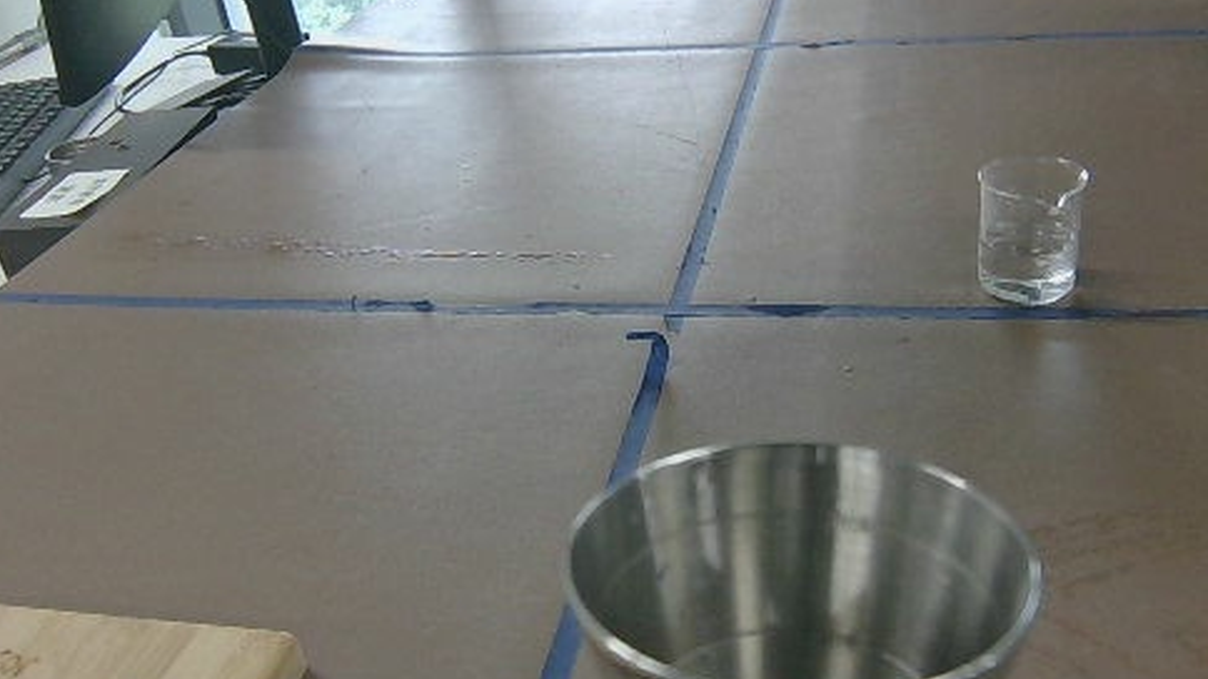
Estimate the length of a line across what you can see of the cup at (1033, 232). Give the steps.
Actual size ≈ 4.6 cm
Opposite edges: (979, 232), (1079, 232)
Size in the image = 1079 - 979 = 100 px
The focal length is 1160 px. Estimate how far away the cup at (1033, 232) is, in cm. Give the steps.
Depth = focal length × actual size / size in the image = 1160 × 4.6 / 100 = 53.4 cm
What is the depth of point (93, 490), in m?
0.495
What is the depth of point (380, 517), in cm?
46.4
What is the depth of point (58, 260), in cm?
68.9
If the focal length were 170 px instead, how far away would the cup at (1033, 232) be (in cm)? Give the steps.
Depth = focal length × actual size / size in the image = 170 × 4.6 / 100 = 7.8 cm
